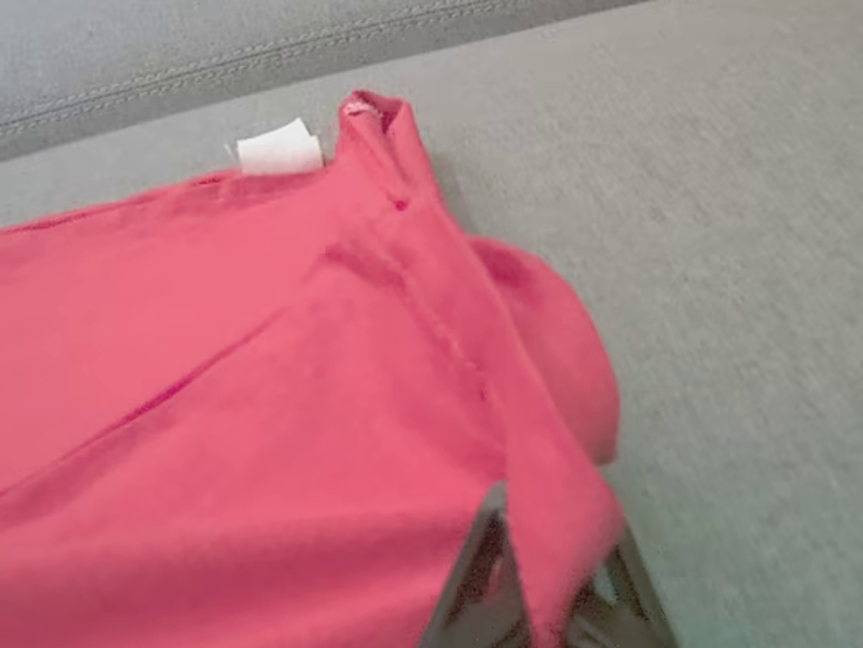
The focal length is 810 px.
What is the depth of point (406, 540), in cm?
13.7
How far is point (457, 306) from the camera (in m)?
0.175
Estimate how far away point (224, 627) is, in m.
0.136
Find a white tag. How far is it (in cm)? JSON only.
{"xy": [283, 152], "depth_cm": 25.9}
